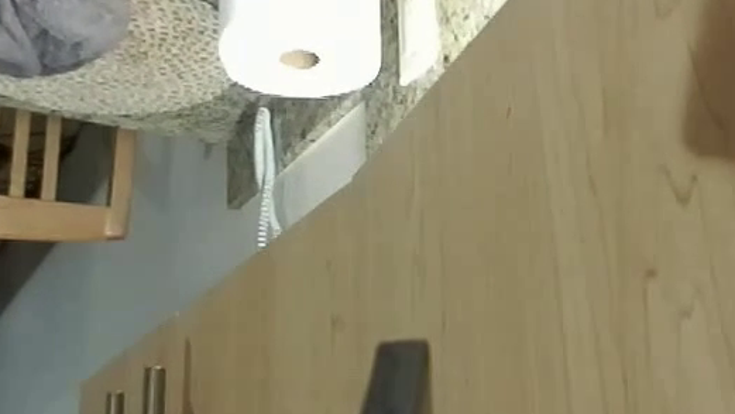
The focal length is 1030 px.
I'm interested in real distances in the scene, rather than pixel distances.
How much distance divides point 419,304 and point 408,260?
23mm

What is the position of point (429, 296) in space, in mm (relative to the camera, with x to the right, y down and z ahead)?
(26, 37, 431)

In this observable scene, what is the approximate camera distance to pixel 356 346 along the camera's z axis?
49.3 cm

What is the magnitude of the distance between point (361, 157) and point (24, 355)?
2137 mm

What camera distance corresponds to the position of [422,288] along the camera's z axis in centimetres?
43.8

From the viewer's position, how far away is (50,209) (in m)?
1.80

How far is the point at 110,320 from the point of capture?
2.26 metres

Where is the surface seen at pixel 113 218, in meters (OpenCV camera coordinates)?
(-0.419, 0.022, 1.830)

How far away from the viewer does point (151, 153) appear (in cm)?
214.0

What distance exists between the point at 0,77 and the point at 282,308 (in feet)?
3.19

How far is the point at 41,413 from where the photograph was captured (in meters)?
2.81

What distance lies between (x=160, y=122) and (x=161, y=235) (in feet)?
1.48

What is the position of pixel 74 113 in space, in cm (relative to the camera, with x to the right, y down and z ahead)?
(-40.4, -12.8, 154.8)

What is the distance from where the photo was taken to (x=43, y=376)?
111.49 inches

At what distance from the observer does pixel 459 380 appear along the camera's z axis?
0.40m

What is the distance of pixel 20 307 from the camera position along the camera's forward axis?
324.3 cm

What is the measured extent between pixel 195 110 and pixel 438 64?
560 mm
